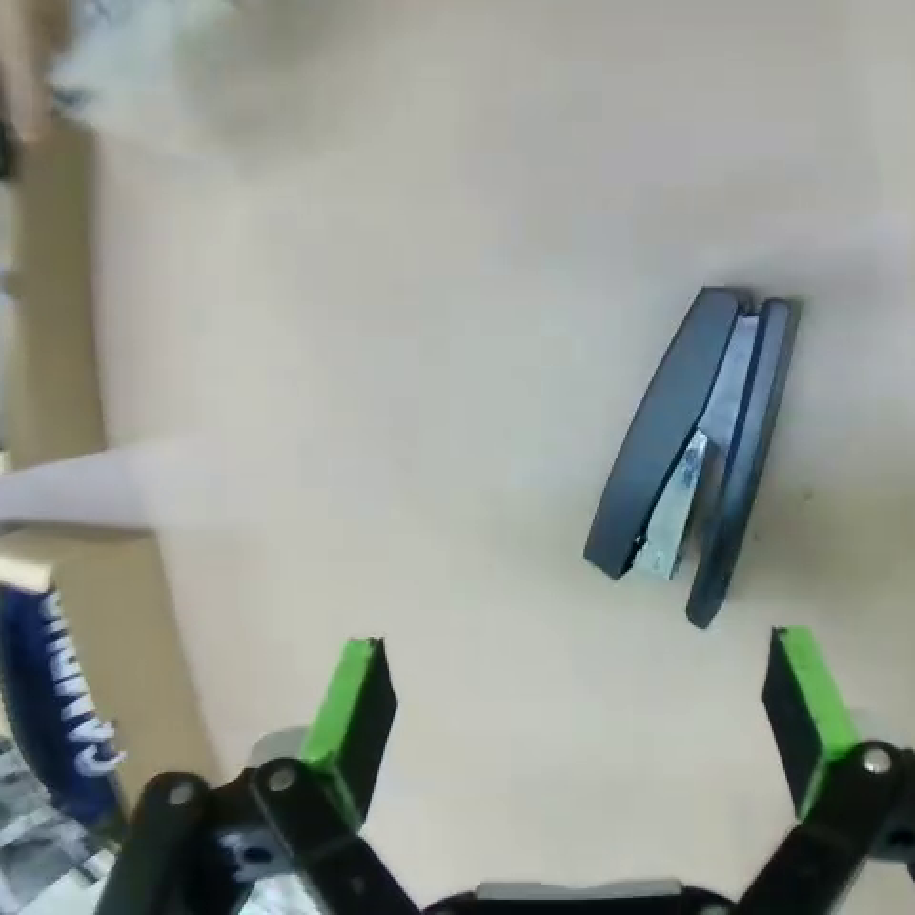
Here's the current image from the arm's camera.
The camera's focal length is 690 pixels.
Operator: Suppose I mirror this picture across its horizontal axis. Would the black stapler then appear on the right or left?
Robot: right
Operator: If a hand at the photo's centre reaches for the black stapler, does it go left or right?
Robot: right
